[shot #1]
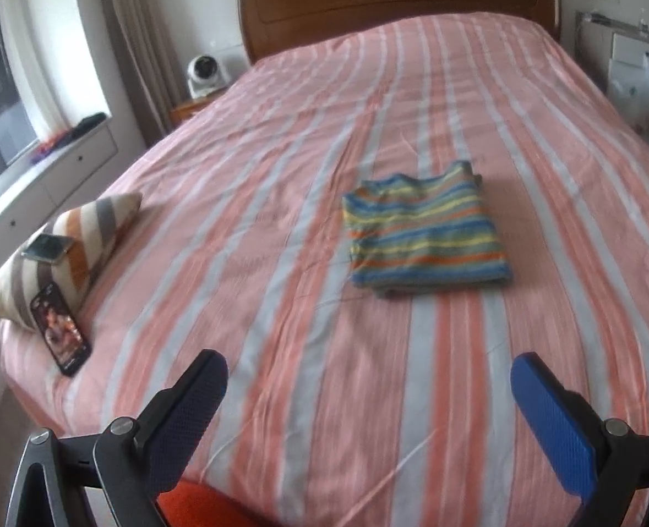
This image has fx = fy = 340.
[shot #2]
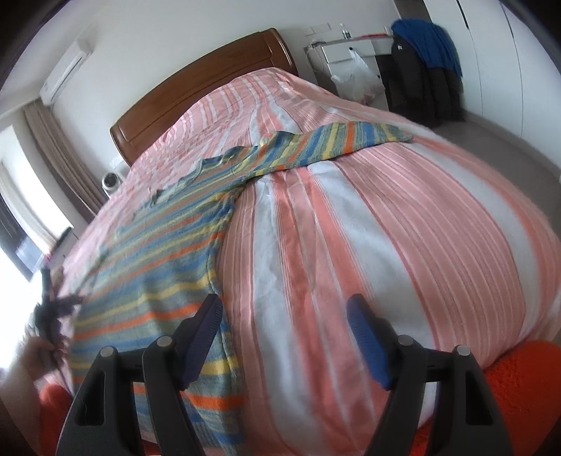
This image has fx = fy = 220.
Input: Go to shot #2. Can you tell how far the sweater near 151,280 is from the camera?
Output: 8.7 in
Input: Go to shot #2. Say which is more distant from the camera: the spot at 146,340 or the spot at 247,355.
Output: the spot at 146,340
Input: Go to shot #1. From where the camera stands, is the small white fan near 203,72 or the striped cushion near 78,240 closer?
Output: the striped cushion
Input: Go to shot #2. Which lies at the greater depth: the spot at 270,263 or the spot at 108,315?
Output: the spot at 108,315
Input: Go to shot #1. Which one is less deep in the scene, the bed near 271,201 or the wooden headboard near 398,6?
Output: the bed
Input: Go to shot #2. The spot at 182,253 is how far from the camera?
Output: 9.2 in
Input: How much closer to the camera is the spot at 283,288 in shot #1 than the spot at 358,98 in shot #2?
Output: 32.3 in
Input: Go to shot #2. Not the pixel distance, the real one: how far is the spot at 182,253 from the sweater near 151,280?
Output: 2.1 in
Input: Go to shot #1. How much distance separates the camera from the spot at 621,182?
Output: 17.4 in
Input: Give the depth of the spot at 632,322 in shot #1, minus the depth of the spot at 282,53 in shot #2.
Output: -39.5 in
